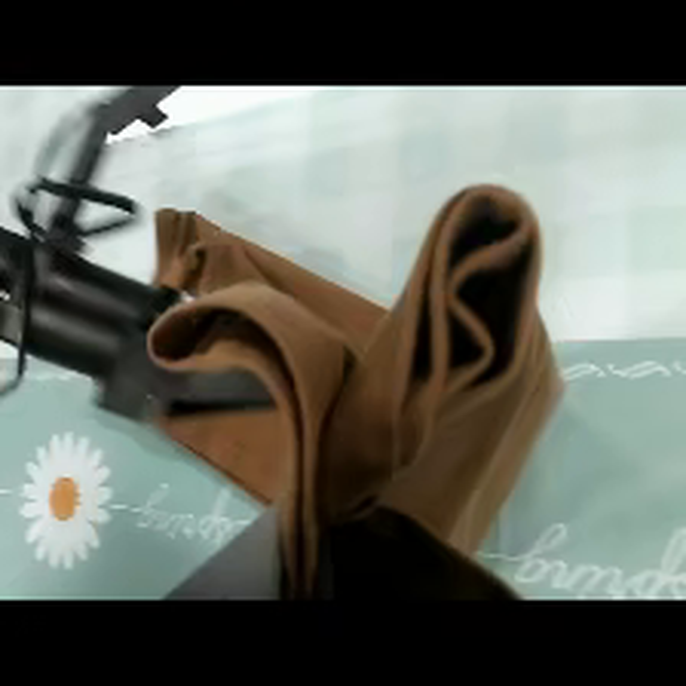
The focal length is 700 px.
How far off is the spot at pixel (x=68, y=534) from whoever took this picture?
Estimated at 624 mm.
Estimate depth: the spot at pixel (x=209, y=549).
About 545 mm.
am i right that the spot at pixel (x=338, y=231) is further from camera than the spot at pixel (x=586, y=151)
yes
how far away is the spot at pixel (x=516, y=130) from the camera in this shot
Roughly 475 mm.
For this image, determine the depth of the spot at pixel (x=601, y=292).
About 431 mm.
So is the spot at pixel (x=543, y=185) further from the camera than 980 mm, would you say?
no
